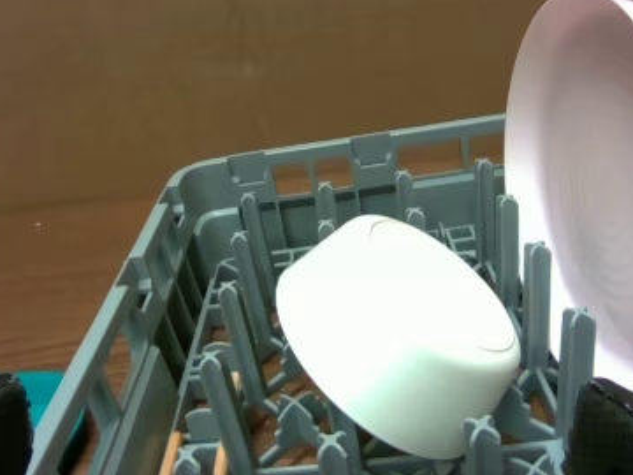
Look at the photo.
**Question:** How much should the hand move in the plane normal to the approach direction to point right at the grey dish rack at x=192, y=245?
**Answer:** The sideways and vertical offset from the gripper's axis to the grey dish rack at x=192, y=245 is 0.081 m to the left and 0.136 m down.

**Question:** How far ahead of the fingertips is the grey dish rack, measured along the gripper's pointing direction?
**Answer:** Counting only the direction the gripper points, the grey dish rack is ahead of the jaw tips by 0.297 m.

